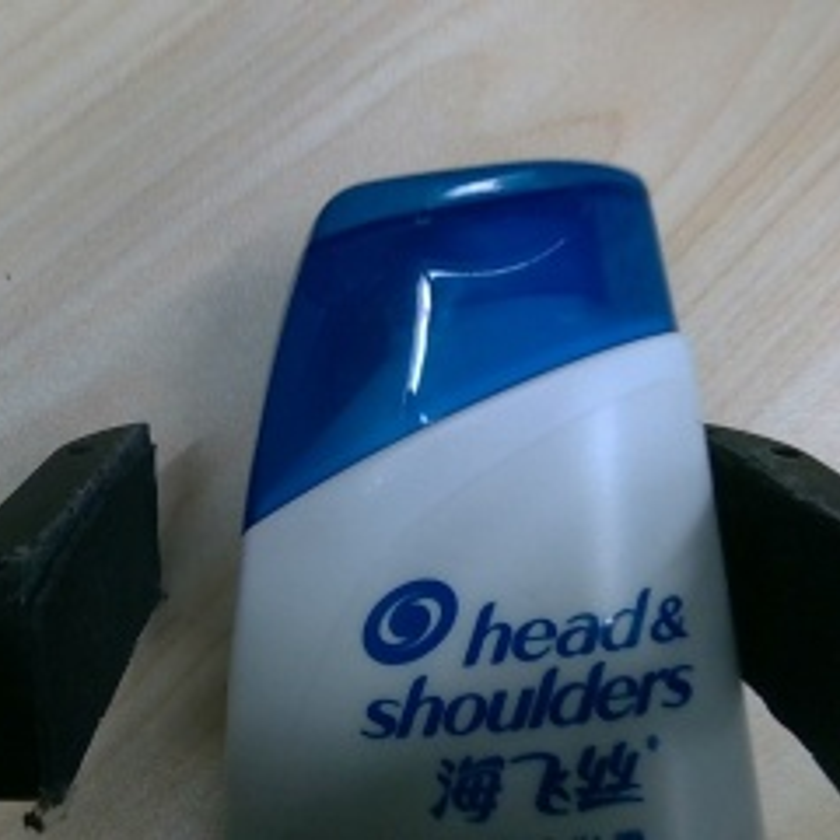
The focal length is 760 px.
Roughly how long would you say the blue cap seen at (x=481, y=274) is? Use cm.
4.6cm.
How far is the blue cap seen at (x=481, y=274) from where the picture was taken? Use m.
0.080m.
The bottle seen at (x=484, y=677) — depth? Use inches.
2.9in.
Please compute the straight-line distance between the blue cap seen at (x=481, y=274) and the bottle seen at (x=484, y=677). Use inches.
1.6in.
